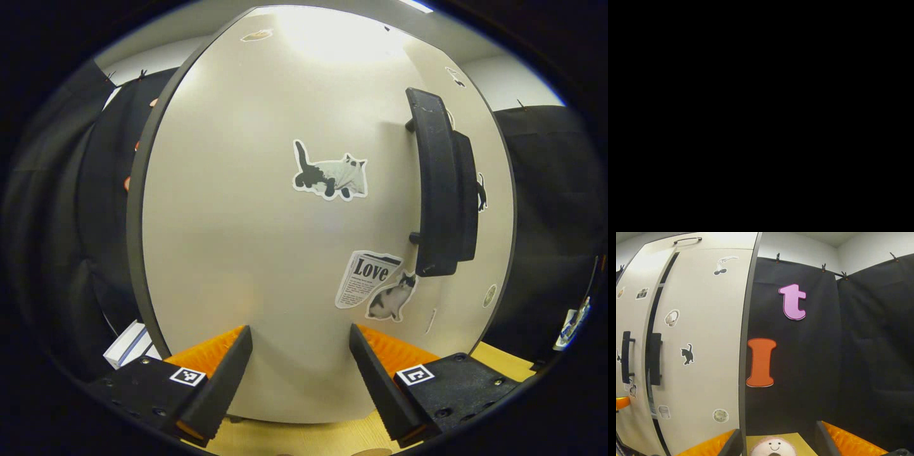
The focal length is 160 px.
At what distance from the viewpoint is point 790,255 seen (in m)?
1.416

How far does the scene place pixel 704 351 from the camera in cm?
40.6

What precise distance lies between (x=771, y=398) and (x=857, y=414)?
599 millimetres

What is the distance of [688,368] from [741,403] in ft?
0.606

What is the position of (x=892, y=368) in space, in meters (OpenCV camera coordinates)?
(0.726, 0.136, 0.664)

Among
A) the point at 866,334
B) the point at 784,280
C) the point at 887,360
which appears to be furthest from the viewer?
the point at 784,280

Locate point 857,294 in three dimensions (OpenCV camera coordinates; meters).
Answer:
(0.645, -0.421, 0.933)

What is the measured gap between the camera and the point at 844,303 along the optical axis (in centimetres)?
102.6

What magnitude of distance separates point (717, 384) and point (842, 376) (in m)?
0.887

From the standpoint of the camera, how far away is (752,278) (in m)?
0.450

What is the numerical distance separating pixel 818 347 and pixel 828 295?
453mm

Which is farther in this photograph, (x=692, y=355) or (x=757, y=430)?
(x=757, y=430)

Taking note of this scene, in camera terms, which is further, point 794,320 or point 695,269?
point 794,320

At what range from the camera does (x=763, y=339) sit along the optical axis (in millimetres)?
895

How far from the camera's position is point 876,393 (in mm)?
716

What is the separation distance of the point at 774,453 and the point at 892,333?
97.8cm

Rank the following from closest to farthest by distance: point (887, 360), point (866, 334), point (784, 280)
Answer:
point (887, 360)
point (866, 334)
point (784, 280)

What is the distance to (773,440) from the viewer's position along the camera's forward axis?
23.42 inches

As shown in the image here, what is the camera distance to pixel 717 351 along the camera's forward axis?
16.27 inches

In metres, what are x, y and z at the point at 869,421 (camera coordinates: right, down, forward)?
(0.658, 0.535, 0.701)

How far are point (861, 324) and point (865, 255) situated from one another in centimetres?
117.1

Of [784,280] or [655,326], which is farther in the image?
[784,280]

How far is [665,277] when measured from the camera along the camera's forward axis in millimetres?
405
